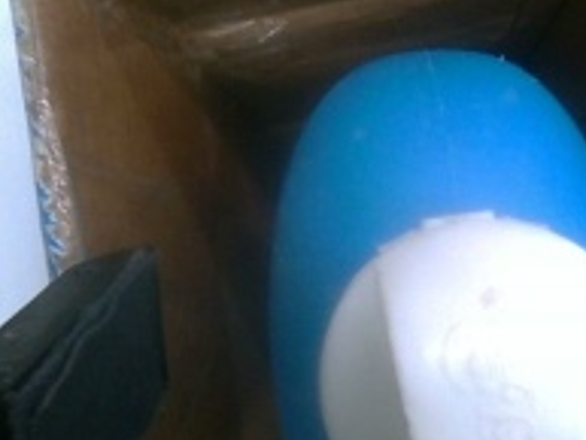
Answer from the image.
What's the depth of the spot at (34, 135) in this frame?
Roughly 10.0 centimeters.
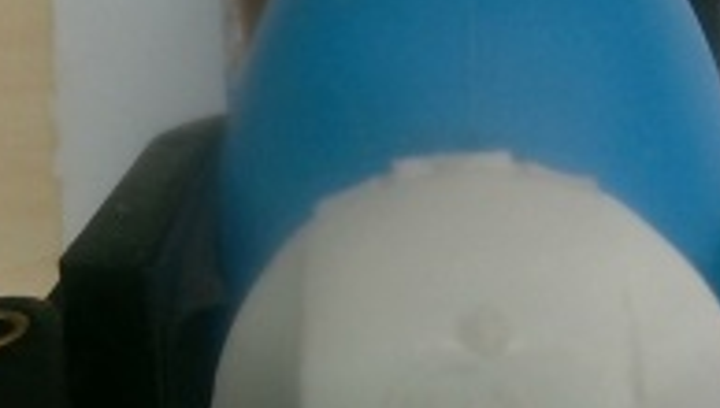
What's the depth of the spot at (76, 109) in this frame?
Roughly 35.7 centimeters.
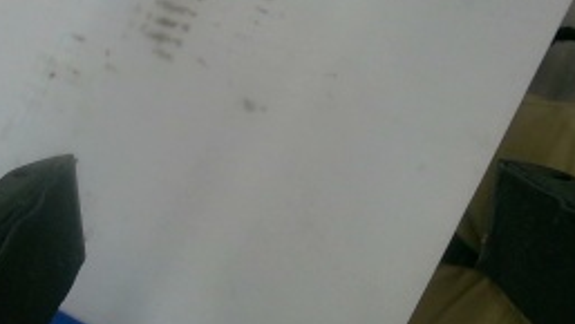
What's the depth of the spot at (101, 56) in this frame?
Roughly 31.9 centimeters.
